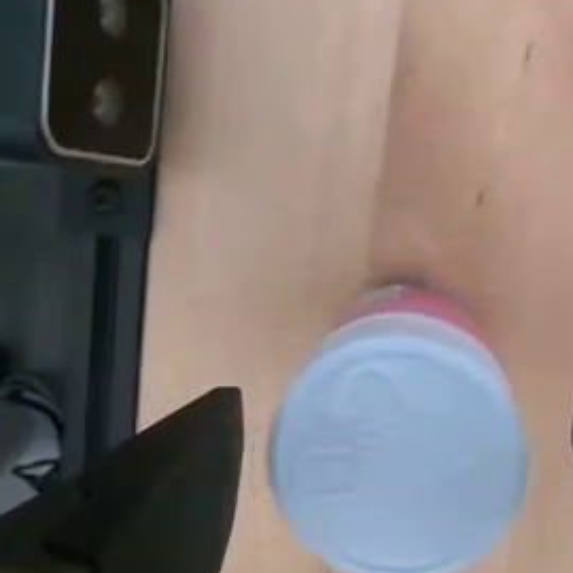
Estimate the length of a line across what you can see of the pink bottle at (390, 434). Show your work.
Real size ≈ 3.5 cm
Opposite edges: (310, 358), (499, 537)
Apparent size = √((499 − 310)² + (537 − 358)²) = 260 px
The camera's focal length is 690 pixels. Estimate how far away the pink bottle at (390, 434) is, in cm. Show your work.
Depth = focal length × real size ÷ apparent size = 690 × 3.5 ÷ 260 = 9.3 cm
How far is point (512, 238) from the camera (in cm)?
16.4
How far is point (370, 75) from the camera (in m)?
0.162
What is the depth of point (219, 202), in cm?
17.0
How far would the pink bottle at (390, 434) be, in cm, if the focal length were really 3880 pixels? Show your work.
Depth = focal length × real size ÷ apparent size = 3880 × 3.5 ÷ 260 = 52.2 cm
